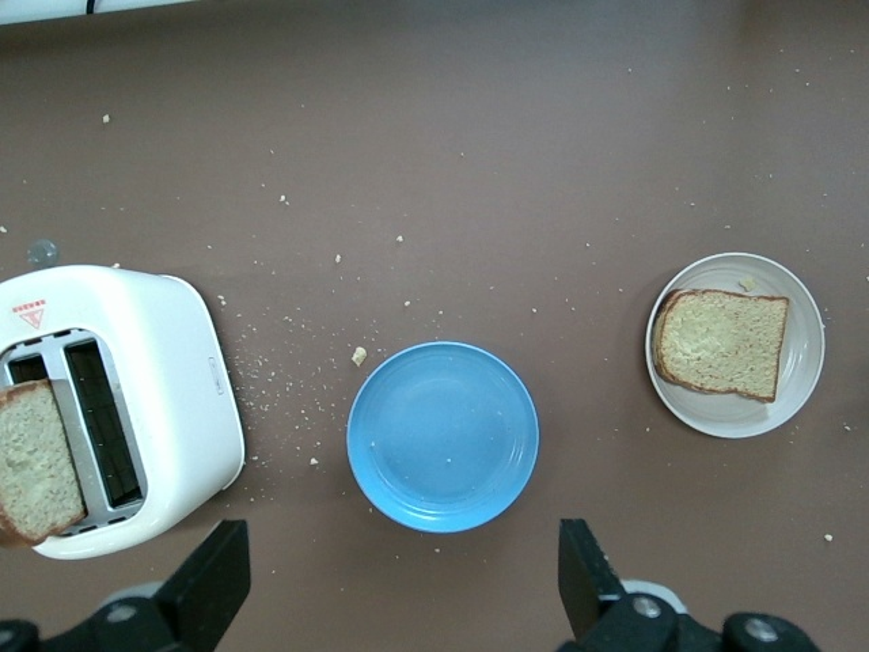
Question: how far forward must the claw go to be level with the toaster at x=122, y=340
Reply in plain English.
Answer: The toaster at x=122, y=340: 232 mm.

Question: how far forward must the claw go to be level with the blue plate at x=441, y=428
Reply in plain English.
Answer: The blue plate at x=441, y=428: 390 mm.

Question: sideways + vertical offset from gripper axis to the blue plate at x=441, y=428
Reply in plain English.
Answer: Go 13 mm to the right and 75 mm down.

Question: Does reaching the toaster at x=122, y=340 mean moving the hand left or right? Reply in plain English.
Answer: Should be left.

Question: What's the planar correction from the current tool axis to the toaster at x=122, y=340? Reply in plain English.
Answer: To center the toaster at x=122, y=340 on the tool axis, the gripper moves 228 mm to the left and 36 mm up.

